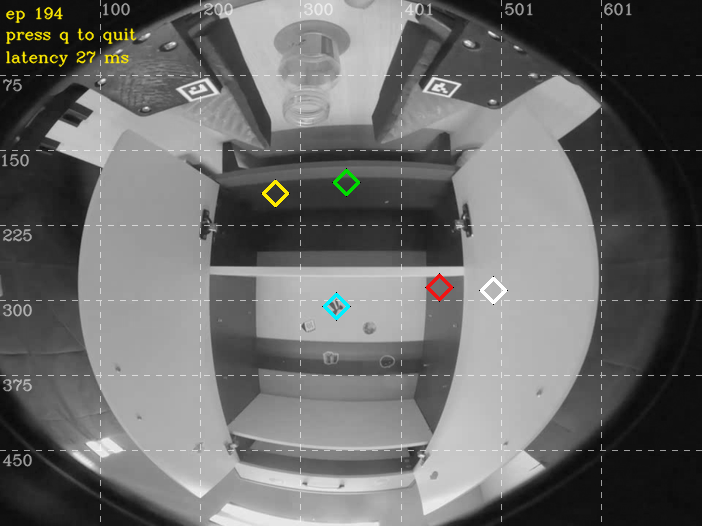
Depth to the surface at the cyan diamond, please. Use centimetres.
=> around 67.4 cm
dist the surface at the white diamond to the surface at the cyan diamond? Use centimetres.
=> around 47.1 cm
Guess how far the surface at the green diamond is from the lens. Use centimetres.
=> around 45.4 cm
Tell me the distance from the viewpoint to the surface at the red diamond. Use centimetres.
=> around 56.1 cm
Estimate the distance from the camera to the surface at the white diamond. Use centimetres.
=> around 28.4 cm
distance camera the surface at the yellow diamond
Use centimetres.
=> around 49.5 cm
